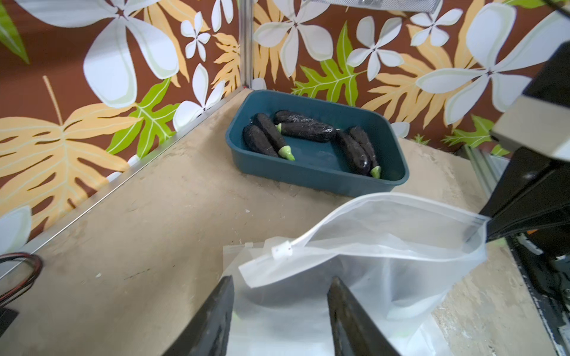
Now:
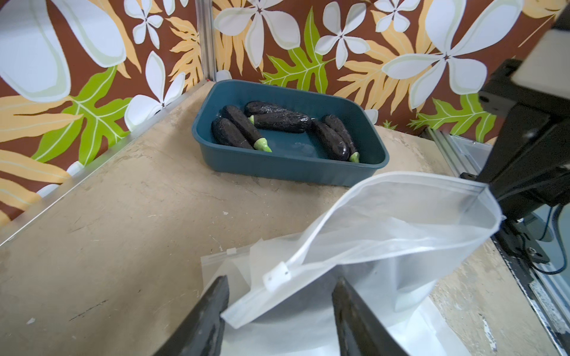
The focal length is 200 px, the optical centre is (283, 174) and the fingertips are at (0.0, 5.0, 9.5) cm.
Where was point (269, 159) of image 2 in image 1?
[289, 167]
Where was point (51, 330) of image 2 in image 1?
[111, 284]
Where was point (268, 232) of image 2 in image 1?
[283, 232]
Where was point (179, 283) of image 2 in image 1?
[204, 265]
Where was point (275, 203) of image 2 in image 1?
[292, 207]
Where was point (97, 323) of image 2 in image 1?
[142, 285]
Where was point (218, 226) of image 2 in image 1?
[240, 222]
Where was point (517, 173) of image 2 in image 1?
[518, 211]
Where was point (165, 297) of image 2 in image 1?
[193, 274]
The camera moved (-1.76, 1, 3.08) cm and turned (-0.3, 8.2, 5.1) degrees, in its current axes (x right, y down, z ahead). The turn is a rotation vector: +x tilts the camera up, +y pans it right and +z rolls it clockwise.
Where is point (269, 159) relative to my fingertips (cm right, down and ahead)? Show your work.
Match in image 1: (289, 167)
Lens distortion: small
With the camera's turn undone = (289, 167) rotated by (0.3, -8.2, -5.1) degrees = (260, 167)
Parallax in x = 260 - 269 = -9 px, too small to triangulate
Estimated depth: about 32.4 cm
Right of the camera = (x - centre x) * depth / focal length = (269 - 283) * 32.4 / 200 = -2.3 cm
Down from the camera = (y - centre y) * depth / focal length = (159 - 174) * 32.4 / 200 = -2.4 cm
From the fingertips = (right, down, depth) - fingertips = (-2.3, -2.4, 32.4) - (0.0, 5.0, 9.5) = (-2.3, -7.4, 22.9) cm
Is that point where the fingertips would close? no
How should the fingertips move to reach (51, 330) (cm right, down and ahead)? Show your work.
Match in image 1: (111, 284)
Lens distortion: small
With the camera's turn undone = (111, 284) rotated by (0.3, -8.2, -5.1) degrees = (67, 317)
Parallax in x = 67 - 51 = 16 px
Pixels from centre = 67 - 283 = -216 px
Depth = (focal length * move right - pixels from centre * move ahead) / parallax = (200 * (-1.76) - (-216) * 3.08) / 16 = (-352 - (-665.28)) / 16 = 313.28 / 16 = 19.6 cm
Right of the camera: about -22.8 cm
Down from the camera: about 14.3 cm
From the fingertips = (right, down, depth) - fingertips = (-22.8, 14.3, 19.6) - (0.0, 5.0, 9.5) = (-22.8, 9.3, 10.1) cm
Is that point where the fingertips would close? no
